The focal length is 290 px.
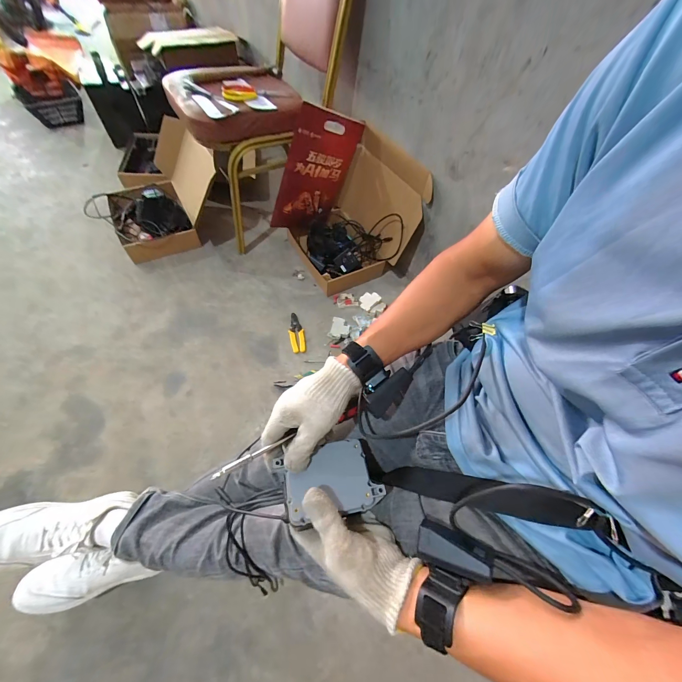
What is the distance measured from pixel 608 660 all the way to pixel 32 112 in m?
2.98

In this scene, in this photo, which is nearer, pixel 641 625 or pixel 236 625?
pixel 641 625

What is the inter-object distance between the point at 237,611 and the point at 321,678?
21.3 centimetres

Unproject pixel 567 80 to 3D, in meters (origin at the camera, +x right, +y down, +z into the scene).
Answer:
(0.400, -0.462, 0.520)

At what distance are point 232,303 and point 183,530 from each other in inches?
31.24

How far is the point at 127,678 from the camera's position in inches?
22.69

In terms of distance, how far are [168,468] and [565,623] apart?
33.02 inches

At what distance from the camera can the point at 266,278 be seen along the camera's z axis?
121.4 centimetres

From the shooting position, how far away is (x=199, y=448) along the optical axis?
811 millimetres

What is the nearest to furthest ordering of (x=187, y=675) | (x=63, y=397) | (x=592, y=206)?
(x=592, y=206), (x=187, y=675), (x=63, y=397)

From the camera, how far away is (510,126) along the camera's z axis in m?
0.63

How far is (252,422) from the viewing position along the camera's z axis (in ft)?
2.82

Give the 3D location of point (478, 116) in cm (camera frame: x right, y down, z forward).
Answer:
(31.9, -52.0, 68.0)

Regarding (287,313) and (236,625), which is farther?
(287,313)

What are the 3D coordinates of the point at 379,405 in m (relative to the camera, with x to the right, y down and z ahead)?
(0.049, 0.082, 0.373)

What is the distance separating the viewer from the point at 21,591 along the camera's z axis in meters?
0.54

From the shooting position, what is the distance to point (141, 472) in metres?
0.76

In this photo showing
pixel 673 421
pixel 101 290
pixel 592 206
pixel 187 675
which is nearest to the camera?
pixel 673 421

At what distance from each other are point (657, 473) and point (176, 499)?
663 millimetres

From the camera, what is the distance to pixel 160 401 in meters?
0.88

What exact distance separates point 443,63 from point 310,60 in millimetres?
644

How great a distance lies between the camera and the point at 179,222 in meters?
1.30

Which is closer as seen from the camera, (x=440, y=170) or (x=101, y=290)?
(x=440, y=170)
